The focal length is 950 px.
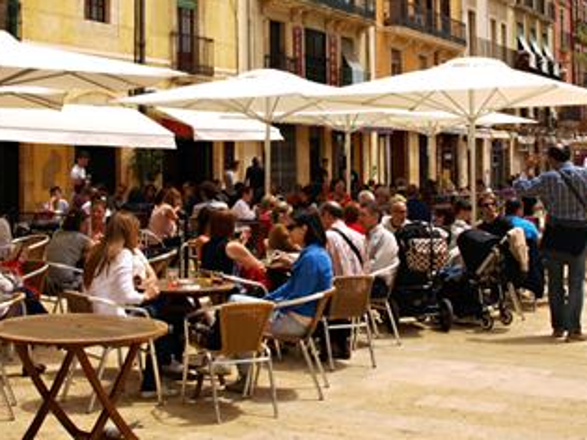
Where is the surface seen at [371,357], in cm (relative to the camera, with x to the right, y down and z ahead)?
(59, 103, 728)

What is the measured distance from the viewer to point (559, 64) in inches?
1964

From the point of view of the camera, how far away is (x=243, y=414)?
6.00 m

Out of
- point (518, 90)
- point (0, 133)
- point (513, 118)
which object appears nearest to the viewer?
point (518, 90)

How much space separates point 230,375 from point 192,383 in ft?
1.33

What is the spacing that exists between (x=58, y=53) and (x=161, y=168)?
12.4 metres

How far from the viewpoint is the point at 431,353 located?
7.81m

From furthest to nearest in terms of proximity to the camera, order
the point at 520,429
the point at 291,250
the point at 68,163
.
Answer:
the point at 68,163
the point at 291,250
the point at 520,429

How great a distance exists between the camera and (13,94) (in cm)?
1042

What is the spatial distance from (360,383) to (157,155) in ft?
46.9

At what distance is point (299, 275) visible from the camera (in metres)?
6.55

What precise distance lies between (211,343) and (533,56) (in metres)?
41.1

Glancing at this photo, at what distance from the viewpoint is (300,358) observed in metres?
7.71

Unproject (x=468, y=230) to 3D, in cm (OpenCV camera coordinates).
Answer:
(162, 9, 876)

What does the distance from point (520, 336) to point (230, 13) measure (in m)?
16.1

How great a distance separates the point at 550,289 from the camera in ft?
27.4

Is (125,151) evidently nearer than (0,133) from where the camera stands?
No

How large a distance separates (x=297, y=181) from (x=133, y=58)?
778 centimetres

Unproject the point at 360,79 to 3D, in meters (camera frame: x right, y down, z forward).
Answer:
(2.06, -4.32, 28.78)

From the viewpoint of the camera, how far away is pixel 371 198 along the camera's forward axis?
1016 cm

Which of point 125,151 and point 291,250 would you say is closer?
point 291,250

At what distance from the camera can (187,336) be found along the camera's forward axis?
6600 mm

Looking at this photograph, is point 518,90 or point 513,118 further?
point 513,118
